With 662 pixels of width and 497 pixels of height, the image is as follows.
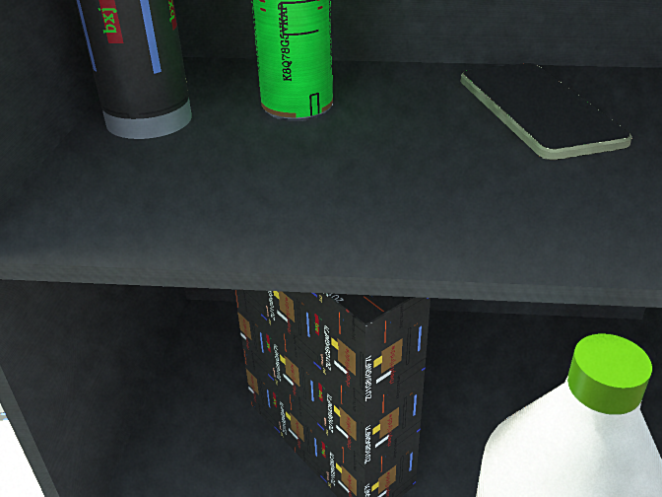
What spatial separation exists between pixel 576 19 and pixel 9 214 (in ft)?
1.46

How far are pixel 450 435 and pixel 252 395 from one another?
18.4cm

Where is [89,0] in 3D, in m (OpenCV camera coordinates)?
(-0.148, -0.152, 0.423)

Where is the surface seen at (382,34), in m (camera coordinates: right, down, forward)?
(0.043, -0.180, 0.568)

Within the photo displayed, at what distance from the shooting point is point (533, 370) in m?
0.67

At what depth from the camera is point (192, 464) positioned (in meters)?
0.59

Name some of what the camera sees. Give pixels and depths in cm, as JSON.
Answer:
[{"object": "box", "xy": [340, 382], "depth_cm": 47.0}, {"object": "phone", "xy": [545, 111], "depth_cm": 47.8}]

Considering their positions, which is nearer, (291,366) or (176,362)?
(291,366)

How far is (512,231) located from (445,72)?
9.04 inches

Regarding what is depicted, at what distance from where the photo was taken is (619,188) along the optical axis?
40.8 centimetres

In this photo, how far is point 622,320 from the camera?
721 millimetres

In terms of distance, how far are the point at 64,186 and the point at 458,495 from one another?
387 millimetres

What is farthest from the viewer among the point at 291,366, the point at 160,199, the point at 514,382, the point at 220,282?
the point at 514,382

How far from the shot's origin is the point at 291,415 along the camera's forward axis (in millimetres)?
571

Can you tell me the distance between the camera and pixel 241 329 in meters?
0.58

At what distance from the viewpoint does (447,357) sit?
2.249 ft

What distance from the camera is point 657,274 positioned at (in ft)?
1.12
